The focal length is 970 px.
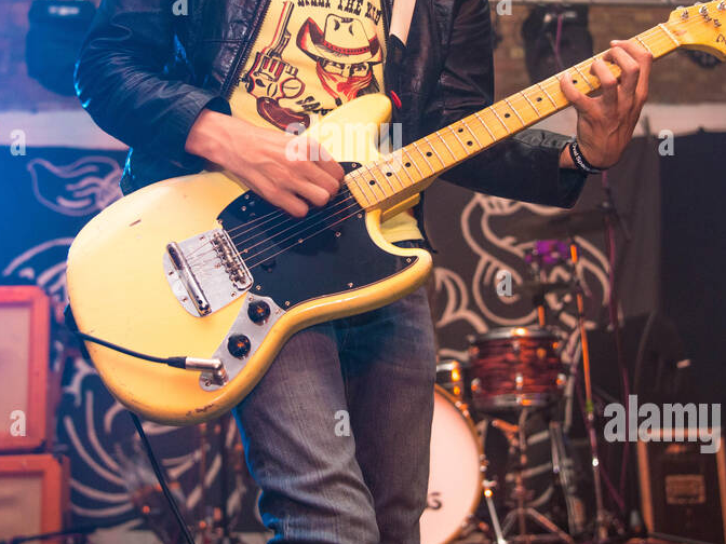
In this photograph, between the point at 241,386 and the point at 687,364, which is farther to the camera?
the point at 687,364

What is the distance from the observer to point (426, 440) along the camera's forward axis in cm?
177

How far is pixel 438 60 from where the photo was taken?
201 centimetres

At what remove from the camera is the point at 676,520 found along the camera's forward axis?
5.33 meters

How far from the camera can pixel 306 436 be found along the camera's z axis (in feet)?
5.03

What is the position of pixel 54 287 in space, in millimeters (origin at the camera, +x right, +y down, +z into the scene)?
(-1832, 90, 5721)

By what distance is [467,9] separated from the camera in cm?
208

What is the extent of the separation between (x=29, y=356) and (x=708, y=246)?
425cm

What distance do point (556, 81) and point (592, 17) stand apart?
542 centimetres

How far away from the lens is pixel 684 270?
630 centimetres

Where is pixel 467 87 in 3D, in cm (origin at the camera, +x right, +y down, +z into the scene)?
(23, -40, 209)

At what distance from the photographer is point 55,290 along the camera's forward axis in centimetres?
570

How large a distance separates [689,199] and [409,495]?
512 centimetres

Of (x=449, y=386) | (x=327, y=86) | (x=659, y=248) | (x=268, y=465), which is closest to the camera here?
(x=268, y=465)

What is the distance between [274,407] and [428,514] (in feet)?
11.0

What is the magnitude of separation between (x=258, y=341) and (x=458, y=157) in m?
0.58

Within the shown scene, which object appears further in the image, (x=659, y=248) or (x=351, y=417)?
(x=659, y=248)

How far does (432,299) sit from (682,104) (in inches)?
96.5

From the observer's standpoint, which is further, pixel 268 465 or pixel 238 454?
pixel 238 454

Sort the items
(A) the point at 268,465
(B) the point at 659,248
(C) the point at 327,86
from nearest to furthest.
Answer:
(A) the point at 268,465 → (C) the point at 327,86 → (B) the point at 659,248

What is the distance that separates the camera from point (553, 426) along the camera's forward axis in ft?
16.9

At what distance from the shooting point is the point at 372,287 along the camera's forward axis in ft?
5.49

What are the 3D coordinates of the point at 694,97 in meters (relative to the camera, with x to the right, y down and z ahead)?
(2.40, -1.27, 6.99)
